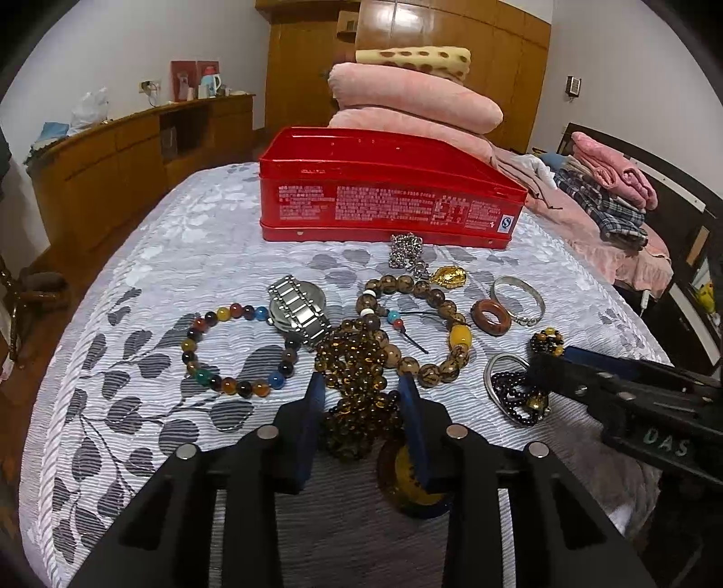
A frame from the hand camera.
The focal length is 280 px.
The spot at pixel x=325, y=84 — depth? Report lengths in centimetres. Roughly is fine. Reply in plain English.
Along the camera's viewing axis, the spot at pixel x=325, y=84 is 273 cm out.
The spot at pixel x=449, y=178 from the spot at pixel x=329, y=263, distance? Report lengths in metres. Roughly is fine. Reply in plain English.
The spot at pixel x=329, y=263 lies at a distance from the spot at pixel x=449, y=178 of about 0.12 m.
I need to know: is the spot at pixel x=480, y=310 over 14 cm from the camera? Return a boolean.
True
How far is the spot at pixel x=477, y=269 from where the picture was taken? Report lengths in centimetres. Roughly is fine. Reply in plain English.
The camera sees the spot at pixel x=477, y=269 at a depth of 22 cm.
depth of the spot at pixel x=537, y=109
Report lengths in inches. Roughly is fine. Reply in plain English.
The camera is separated from the spot at pixel x=537, y=109 by 88 in.
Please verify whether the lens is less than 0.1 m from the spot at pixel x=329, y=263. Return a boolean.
False
